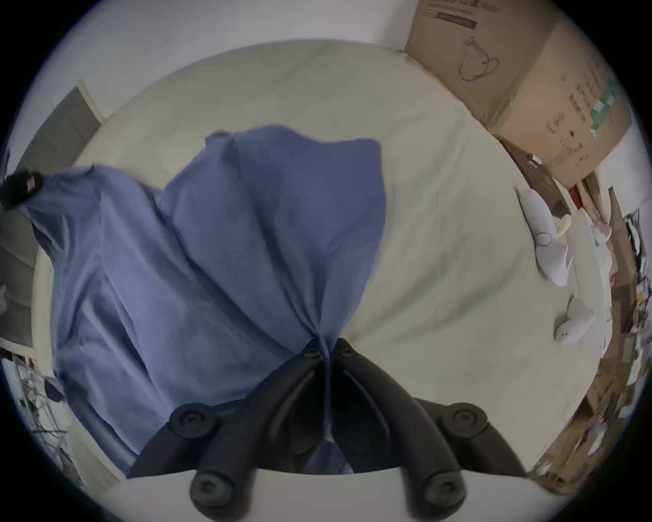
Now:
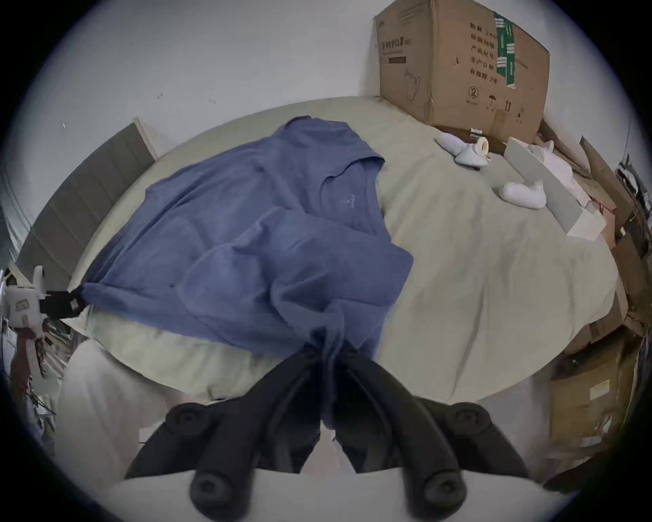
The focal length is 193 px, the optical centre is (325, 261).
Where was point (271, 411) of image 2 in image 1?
on the gripper
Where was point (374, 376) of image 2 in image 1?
on the gripper
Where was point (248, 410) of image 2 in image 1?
on the gripper
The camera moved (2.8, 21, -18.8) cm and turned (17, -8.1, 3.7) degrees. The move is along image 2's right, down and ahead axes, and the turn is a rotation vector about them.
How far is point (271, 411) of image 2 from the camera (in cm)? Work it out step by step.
Match in image 1: it moves with the camera, so can't triangulate
Estimated depth: about 5.2 cm
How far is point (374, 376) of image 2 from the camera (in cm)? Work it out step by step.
Match in image 1: it moves with the camera, so can't triangulate
Estimated depth: about 7.1 cm
